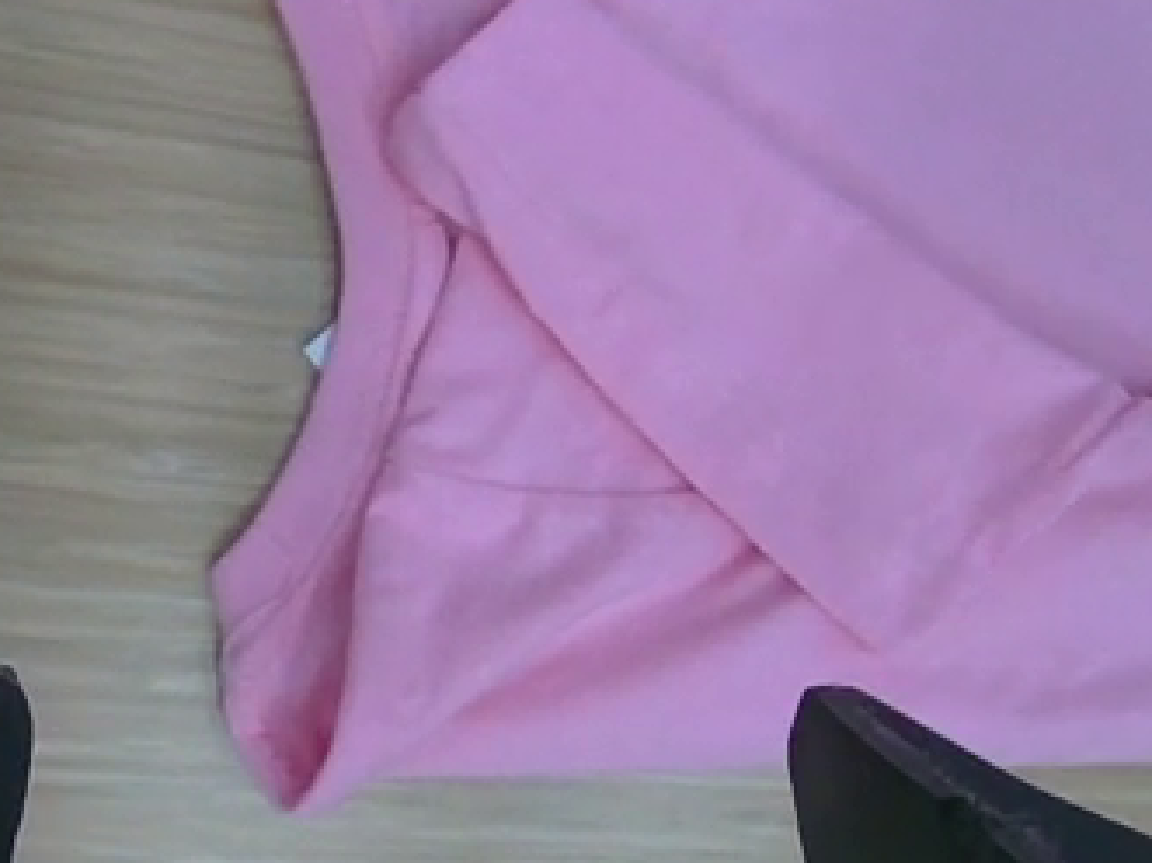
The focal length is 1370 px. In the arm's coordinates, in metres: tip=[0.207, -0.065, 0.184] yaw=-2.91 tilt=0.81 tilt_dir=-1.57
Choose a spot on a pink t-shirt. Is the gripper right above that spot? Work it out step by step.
Pink t-shirt: at (948, 158)
Where the gripper would land: (255, 551)
Offset right in the image ≈ 0.176 m
Offset up in the image ≈ 0.096 m
Image right, in the arm's axes = (cos(yaw), sin(yaw)) = (cos(-2.91), sin(-2.91)) = (-0.973, -0.230)
Image up, in the arm's axes = (-sin(yaw), cos(yaw)) = (0.230, -0.973)
Move = offset right · image right + offset up · image up = 0.176 · (-0.973, -0.230) + 0.096 · (0.230, -0.973) = (-0.149, -0.134) m
New position = tip + move = (0.207, -0.065) + (-0.149, -0.134) = (0.058, -0.199) m
Length of the move = √((-0.149)² + (-0.134)²) = 0.200 m
Lined up (within 0.02 m)? 0.200 ≥ 0.02, so no
